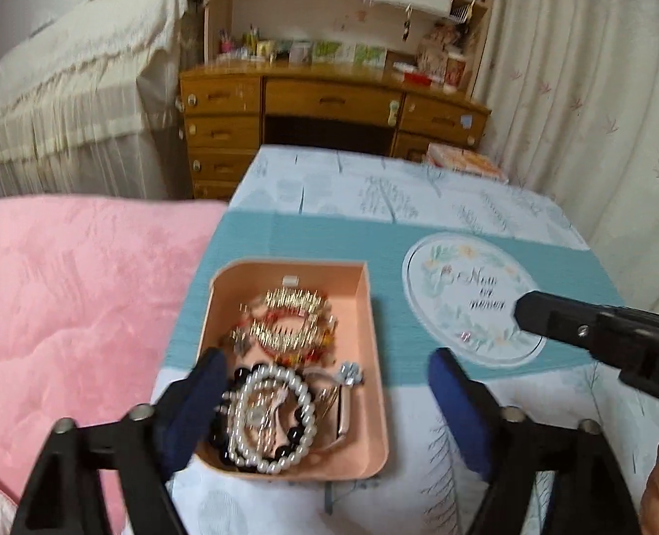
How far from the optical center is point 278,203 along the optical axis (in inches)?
15.92

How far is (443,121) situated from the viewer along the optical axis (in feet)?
3.175

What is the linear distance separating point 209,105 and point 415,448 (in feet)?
3.889

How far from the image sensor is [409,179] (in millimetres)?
497

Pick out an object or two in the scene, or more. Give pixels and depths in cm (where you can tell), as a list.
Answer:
- pink blanket (56, 308)
- pink box (370, 333): 22.1 cm
- pearl bracelet (272, 421)
- tree-print cloth (424, 200): 45.3 cm
- wooden desk (326, 102): 95.7 cm

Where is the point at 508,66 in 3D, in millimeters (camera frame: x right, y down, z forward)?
(677, -757, 798)

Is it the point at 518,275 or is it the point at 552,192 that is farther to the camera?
the point at 552,192

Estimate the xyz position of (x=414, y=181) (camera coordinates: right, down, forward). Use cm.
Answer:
(14.7, -14.9, 49.4)

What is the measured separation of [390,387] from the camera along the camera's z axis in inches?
9.32

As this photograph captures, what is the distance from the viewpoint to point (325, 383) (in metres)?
0.230

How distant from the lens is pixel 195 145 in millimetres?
1076

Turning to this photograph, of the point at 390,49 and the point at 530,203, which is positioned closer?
the point at 530,203

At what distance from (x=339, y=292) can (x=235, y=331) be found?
105 mm

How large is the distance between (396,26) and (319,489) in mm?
1666

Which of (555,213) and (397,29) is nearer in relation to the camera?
(555,213)

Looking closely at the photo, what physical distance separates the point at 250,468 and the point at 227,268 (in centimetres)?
16.0

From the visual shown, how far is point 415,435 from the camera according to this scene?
207 millimetres

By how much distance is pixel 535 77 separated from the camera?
0.665m
